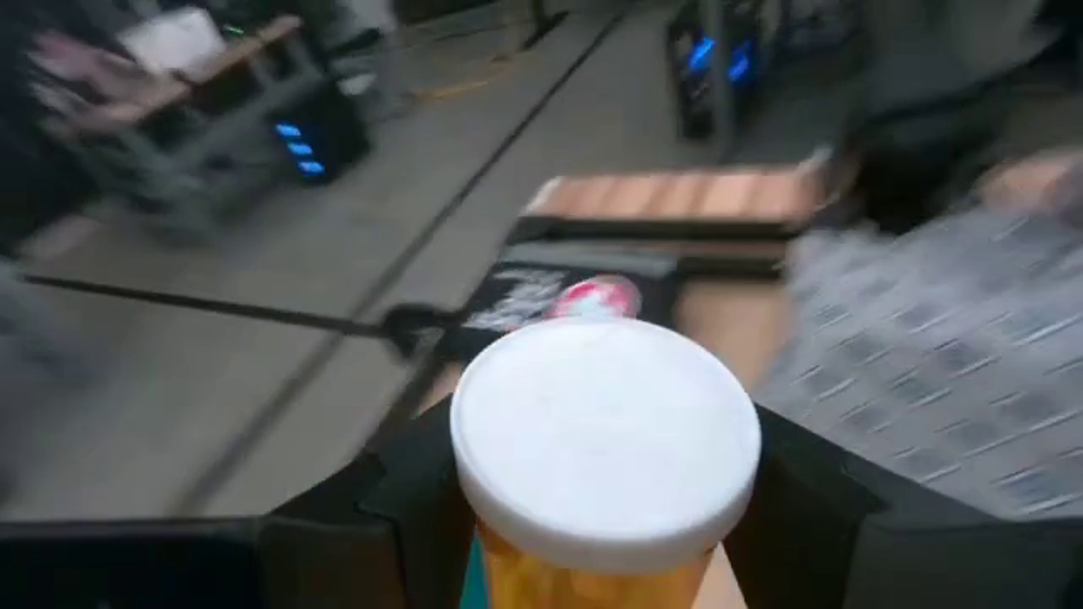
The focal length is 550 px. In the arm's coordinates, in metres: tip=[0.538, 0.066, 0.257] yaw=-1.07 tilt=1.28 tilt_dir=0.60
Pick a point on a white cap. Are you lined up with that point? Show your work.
White cap: at (604, 430)
Where the gripper would land, going straight down: (595, 406)
Offset right in the image ≈ 0.005 m
Offset up in the image ≈ -0.024 m
Image right, in the arm's axes = (cos(yaw), sin(yaw)) = (cos(-1.07), sin(-1.07)) = (0.480, -0.877)
Image up, in the arm's axes = (-sin(yaw), cos(yaw)) = (0.877, 0.480)
Move = offset right × image right + offset up × image up = 0.005 × (0.480, -0.877) + (-0.024) × (0.877, 0.480) = (-0.019, -0.016) m
Target = tip + move = (0.538, 0.066) + (-0.019, -0.016) = (0.519, 0.050) m
Distance to move = √((-0.019)² + (-0.016)²) = 0.025 m
Lined up (within 0.02 m)? 0.025 ≥ 0.02, so no
